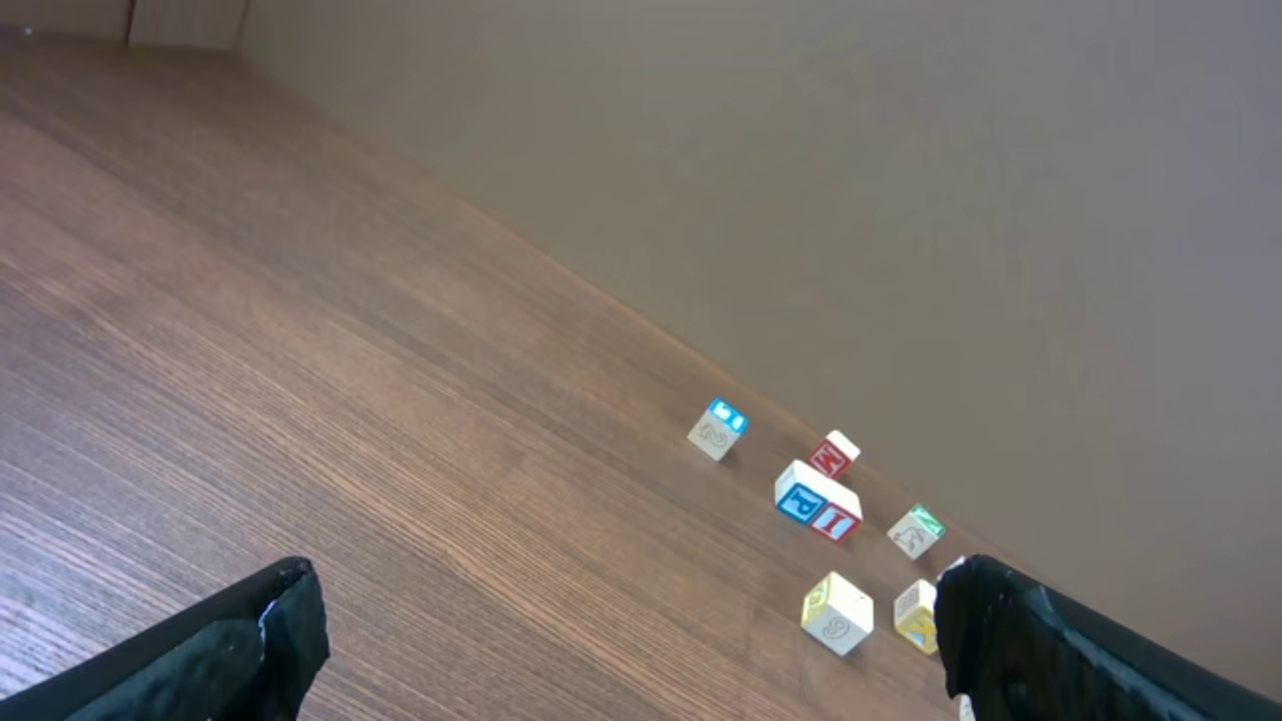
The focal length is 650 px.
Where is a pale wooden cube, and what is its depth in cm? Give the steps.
Location: (914, 603)
Endpoints: (915, 583), (915, 645)
Size in pixels = 645 - 583 = 62 px
Actual size: about 4.0 cm
Depth = focal length * actual size / size in pixels = 650 * 4.0 / 62 = 41.9 cm
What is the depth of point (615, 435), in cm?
44.6
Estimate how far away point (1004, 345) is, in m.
0.568
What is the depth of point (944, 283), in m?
0.558
